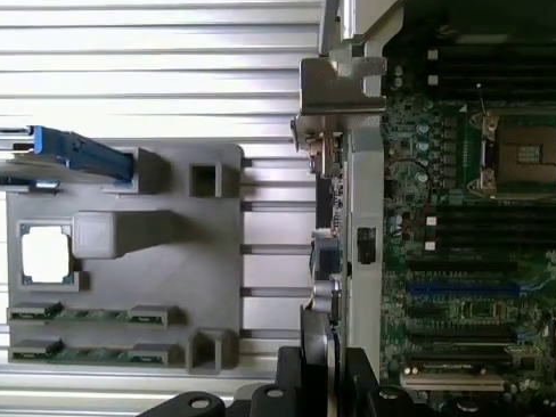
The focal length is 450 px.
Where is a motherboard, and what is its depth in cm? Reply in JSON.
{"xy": [517, 288], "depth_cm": 38.4}
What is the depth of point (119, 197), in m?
0.409
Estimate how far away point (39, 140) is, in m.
0.245
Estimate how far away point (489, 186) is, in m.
0.377
